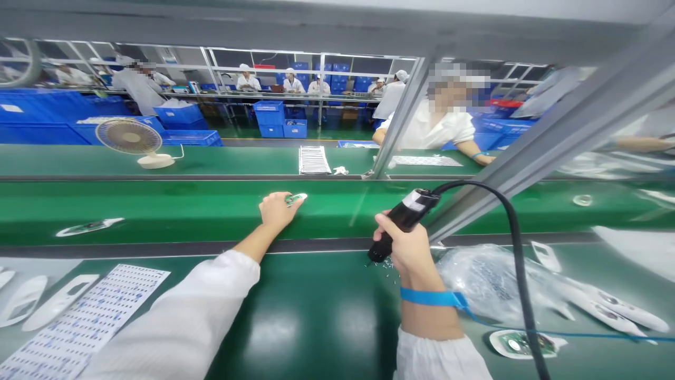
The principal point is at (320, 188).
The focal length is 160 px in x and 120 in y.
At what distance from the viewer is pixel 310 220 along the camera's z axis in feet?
1.698

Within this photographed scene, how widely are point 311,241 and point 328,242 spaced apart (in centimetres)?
4.2

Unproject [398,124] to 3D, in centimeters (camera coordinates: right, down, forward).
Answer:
(22.3, -24.2, 46.5)

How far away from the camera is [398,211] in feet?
0.881

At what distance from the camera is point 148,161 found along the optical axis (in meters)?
0.672

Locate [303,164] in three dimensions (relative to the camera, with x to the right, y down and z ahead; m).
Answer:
(-0.073, -0.135, 0.709)

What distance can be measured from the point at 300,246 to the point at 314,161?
0.493 meters

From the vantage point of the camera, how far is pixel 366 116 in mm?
4571

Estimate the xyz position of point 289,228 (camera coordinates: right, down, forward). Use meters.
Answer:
(-0.089, 0.151, 0.465)

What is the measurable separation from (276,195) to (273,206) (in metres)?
0.045

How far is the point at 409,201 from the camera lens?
0.244 metres

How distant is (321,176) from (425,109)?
75.4 cm

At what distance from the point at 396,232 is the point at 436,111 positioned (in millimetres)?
1009

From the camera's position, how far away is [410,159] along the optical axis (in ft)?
2.760

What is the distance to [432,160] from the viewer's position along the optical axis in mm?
848

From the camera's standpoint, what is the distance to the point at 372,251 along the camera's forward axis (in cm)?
30.8

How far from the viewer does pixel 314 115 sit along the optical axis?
15.122 ft
